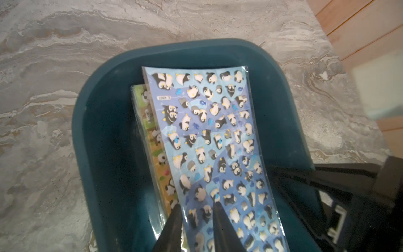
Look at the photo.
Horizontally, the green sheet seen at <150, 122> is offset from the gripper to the left.
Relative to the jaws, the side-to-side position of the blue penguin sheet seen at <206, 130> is 0.008 m to the right.
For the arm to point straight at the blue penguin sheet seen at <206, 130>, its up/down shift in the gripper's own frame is 0.032 m up.
